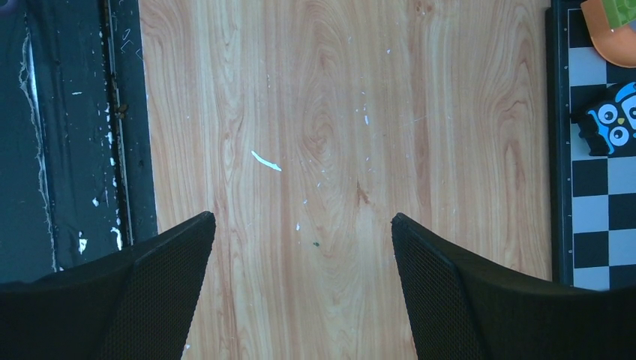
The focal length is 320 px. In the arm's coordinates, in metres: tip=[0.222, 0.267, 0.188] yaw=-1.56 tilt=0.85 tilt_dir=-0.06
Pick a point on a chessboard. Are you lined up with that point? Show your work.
Chessboard: at (592, 180)
Where the gripper would land if it went straight down: (295, 194)
Error right in the image: about 0.287 m
Error up in the image: about 0.014 m
Image right, in the arm's axes = (cos(yaw), sin(yaw)) = (cos(-1.56), sin(-1.56)) = (0.011, -1.000)
Image up, in the arm's axes = (-sin(yaw), cos(yaw)) = (1.000, 0.011)
Move = error right * image right + error up * image up = 0.287 * (0.011, -1.000) + 0.014 * (1.000, 0.011) = (0.017, -0.287) m
Goal = tip + move = (0.222, 0.267) + (0.017, -0.287) = (0.239, -0.020) m
Length of the move = sqrt(0.017^2 + (-0.287)^2) = 0.288 m
Lined up (within 0.02 m)? 0.288 >= 0.02, so no
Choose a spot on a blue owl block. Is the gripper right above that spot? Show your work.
Blue owl block: at (606, 120)
Where the gripper would land if it went straight down: (295, 194)
Error right in the image: about 0.279 m
Error up in the image: about 0.069 m
Image right, in the arm's axes = (cos(yaw), sin(yaw)) = (cos(-1.56), sin(-1.56)) = (0.011, -1.000)
Image up, in the arm's axes = (-sin(yaw), cos(yaw)) = (1.000, 0.011)
Move = error right * image right + error up * image up = 0.279 * (0.011, -1.000) + 0.069 * (1.000, 0.011) = (0.072, -0.278) m
Goal = tip + move = (0.222, 0.267) + (0.072, -0.278) = (0.294, -0.011) m
Length of the move = sqrt(0.072^2 + (-0.278)^2) = 0.287 m
Lined up (within 0.02 m)? 0.287 >= 0.02, so no
